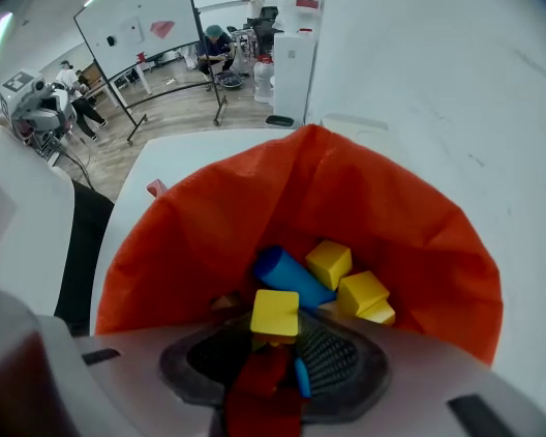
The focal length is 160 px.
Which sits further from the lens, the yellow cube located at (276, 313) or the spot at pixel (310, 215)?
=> the yellow cube located at (276, 313)
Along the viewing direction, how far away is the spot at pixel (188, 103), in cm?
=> 180.8 cm
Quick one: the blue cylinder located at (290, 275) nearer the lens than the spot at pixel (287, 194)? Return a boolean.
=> false
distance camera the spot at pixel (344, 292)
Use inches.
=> 4.5 in
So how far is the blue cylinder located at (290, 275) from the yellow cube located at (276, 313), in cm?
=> 2.8 cm
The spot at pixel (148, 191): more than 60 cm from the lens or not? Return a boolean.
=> false
